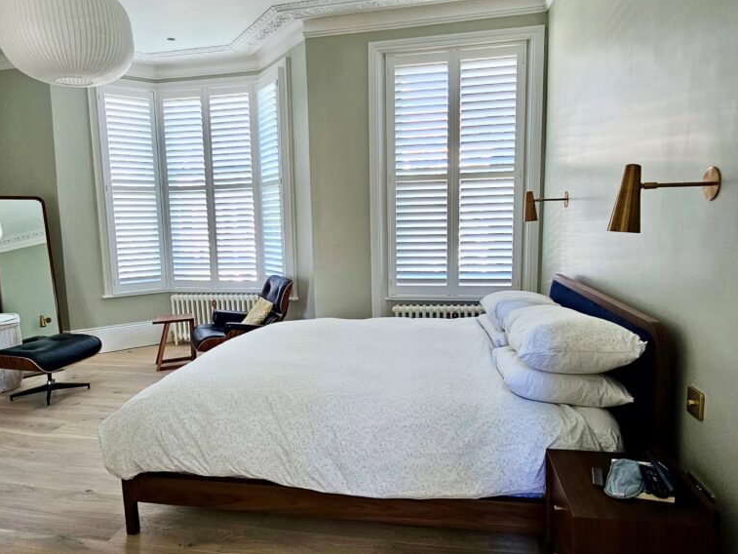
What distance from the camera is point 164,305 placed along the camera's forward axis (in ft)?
17.0

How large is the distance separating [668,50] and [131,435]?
8.76ft

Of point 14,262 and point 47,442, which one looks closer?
point 47,442

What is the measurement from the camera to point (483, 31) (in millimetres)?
3625

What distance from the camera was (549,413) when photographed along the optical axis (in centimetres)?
169

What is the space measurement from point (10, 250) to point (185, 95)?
2.36 meters

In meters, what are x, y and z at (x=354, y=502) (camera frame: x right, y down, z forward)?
(-0.06, 0.95, 1.83)

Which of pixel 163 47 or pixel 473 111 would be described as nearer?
pixel 473 111

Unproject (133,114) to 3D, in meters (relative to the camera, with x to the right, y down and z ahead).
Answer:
(-2.60, -1.79, 4.81)

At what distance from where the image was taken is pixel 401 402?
5.94 feet

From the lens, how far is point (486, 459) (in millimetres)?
1691

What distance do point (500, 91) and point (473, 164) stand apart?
630 mm

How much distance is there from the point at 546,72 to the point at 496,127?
56 centimetres

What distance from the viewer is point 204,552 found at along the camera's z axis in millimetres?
1932

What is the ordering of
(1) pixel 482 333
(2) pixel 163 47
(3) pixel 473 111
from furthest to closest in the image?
(2) pixel 163 47 > (3) pixel 473 111 > (1) pixel 482 333

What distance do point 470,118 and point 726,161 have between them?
2.69 m

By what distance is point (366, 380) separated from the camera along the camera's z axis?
6.51ft

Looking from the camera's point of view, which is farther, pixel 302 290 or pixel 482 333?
pixel 302 290

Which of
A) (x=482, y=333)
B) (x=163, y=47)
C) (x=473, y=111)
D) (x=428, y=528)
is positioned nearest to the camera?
(x=428, y=528)

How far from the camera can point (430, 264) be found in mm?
3956

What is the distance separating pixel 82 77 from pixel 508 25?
10.3 ft

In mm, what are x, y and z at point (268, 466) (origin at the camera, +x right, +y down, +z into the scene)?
(-422, 798, 1836)

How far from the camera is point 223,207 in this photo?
4.92 m
